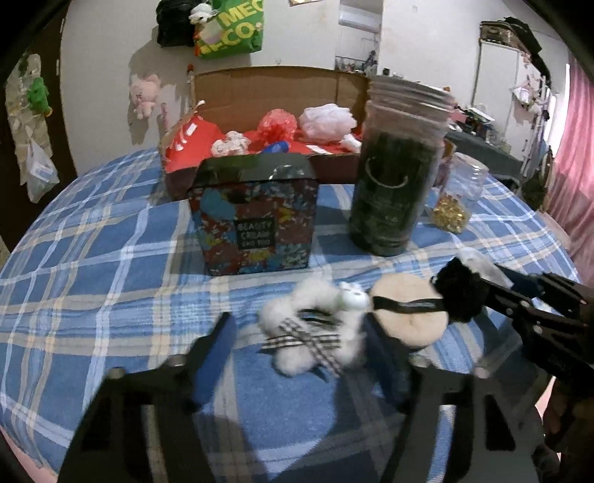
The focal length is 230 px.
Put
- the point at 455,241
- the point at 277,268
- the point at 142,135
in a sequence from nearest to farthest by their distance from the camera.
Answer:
the point at 277,268, the point at 455,241, the point at 142,135

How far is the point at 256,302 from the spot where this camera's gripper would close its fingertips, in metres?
0.03

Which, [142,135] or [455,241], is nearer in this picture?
[455,241]

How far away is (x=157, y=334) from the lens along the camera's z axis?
4.30 inches

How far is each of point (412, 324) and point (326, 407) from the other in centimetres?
6.3

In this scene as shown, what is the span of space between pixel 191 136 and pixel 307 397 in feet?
1.14

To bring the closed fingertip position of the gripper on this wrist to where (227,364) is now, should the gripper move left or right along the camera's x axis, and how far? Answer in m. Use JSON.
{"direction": "left", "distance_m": 0.036}

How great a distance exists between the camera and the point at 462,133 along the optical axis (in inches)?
33.53

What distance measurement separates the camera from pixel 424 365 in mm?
69

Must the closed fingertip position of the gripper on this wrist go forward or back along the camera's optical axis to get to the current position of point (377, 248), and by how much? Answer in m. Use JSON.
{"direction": "forward", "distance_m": 0.036}

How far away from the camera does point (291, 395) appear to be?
0.09 m

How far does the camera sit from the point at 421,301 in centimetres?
12.3

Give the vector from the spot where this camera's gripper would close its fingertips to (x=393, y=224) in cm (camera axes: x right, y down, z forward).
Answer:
(6.8, -5.8, 1.9)

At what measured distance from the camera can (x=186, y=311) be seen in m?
0.12

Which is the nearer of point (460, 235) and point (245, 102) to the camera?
point (460, 235)

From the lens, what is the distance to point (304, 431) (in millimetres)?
81

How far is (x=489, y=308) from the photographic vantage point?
0.428 ft

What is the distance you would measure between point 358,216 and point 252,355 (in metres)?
0.12

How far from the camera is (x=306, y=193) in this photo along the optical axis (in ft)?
0.38

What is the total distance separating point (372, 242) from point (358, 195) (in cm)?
3.7

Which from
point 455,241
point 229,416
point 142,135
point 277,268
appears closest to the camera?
point 229,416

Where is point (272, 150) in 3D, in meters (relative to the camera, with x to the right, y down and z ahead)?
(-0.032, -0.139, 0.271)

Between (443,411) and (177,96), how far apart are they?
4.847 ft

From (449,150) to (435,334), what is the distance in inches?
10.57

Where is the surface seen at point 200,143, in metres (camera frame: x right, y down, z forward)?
(-0.140, -0.164, 0.278)

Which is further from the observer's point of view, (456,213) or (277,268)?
(456,213)

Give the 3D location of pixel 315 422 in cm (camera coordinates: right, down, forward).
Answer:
(0.8, 7.6, 8.5)
